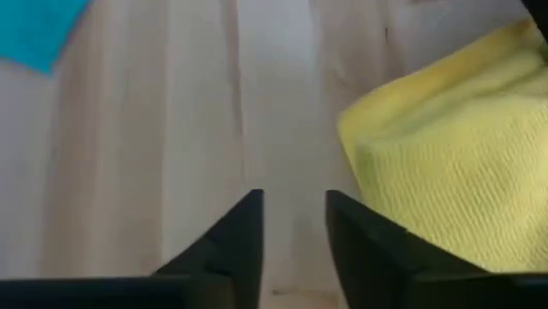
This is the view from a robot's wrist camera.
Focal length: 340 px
What is the depth value of the point at [505, 79] (mm)?
154

In terms of distance to the camera, which is greater: the point at [115, 119] or the point at [470, 54]?
point at [115, 119]

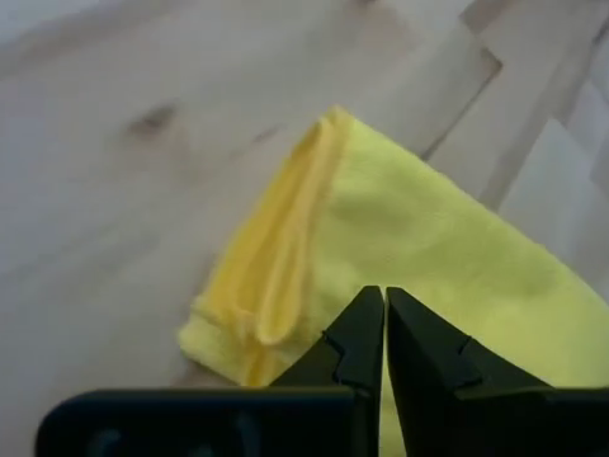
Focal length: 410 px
What is the depth value of the point at [264, 85] (mm)?
161

In terms of distance to the camera, which is greater: the point at [470, 193] or the point at [83, 229]?
point at [470, 193]

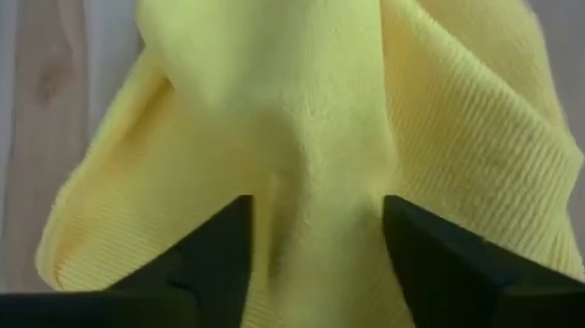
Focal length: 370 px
What is the depth value of the point at [119, 22] (mm)?
180

In terms of distance to the camera, which is greater: the point at [50, 84] or the point at [76, 202]?
point at [50, 84]

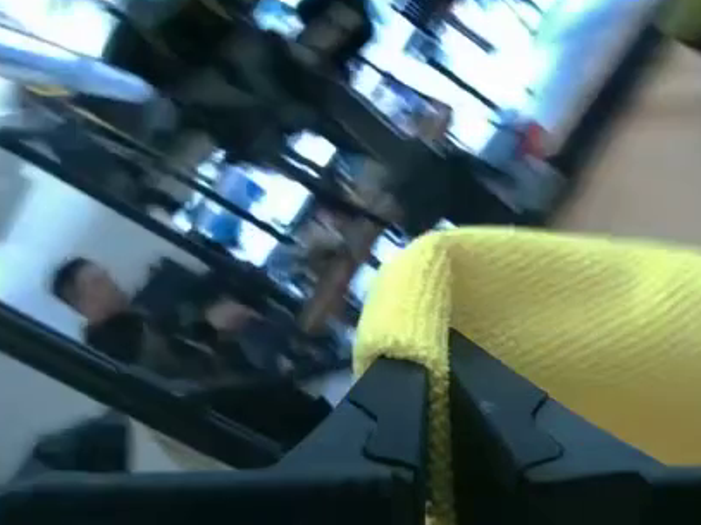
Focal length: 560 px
What is the depth value of the point at [0, 379] (mm)?
3730

In terms of distance to the camera, which is greater: the point at [653, 64] or the point at [312, 493]?
point at [653, 64]

